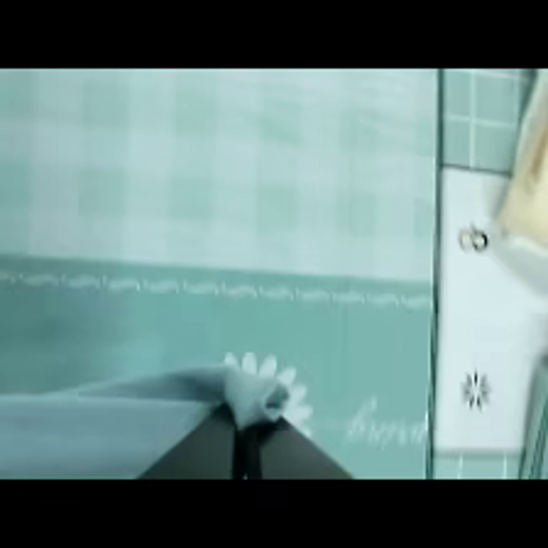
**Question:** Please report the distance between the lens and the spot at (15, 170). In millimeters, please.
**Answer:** roughly 507 millimeters

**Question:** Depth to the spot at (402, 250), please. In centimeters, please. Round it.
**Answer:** roughly 57 centimeters

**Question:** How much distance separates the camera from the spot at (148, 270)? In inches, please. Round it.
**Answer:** roughly 21 inches

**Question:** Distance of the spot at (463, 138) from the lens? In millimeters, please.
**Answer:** roughly 595 millimeters

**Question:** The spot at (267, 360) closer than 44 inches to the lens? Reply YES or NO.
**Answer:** YES

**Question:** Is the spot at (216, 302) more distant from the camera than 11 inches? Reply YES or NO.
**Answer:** YES

